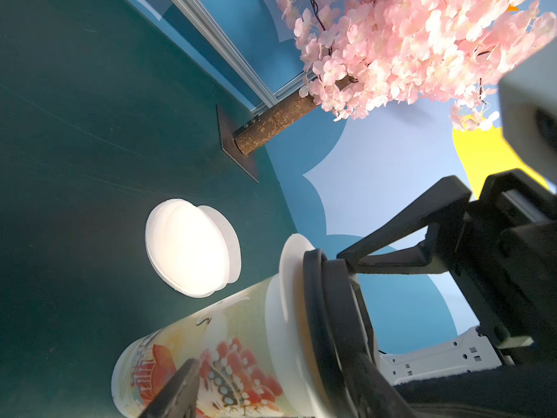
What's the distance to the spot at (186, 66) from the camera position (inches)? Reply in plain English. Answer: 19.0 in.
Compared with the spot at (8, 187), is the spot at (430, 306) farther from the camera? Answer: yes
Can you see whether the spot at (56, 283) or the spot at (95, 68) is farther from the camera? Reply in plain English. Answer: The spot at (95, 68) is farther.
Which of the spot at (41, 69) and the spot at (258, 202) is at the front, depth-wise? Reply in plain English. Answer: the spot at (41, 69)
